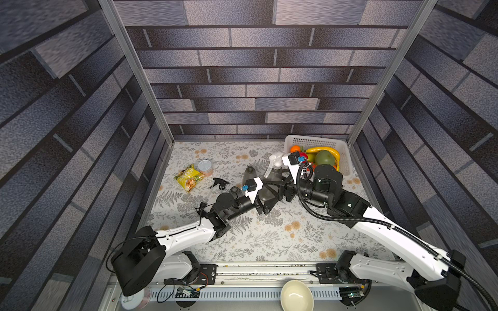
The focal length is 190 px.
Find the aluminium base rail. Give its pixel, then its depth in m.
(307, 273), 0.771 m
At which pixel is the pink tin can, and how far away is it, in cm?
(204, 166), 102.9 cm
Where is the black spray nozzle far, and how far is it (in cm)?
(216, 181), 102.6 cm
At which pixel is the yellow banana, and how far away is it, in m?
(337, 156), 1.046 m
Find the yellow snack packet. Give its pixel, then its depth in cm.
(188, 177), 100.6 cm
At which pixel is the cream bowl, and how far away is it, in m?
(296, 295), 0.704 m
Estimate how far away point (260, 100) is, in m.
1.059
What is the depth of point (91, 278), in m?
0.658
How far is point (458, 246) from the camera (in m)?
0.620
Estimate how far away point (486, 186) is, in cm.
53.9
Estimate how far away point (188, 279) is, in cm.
65.7
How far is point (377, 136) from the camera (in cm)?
101.8
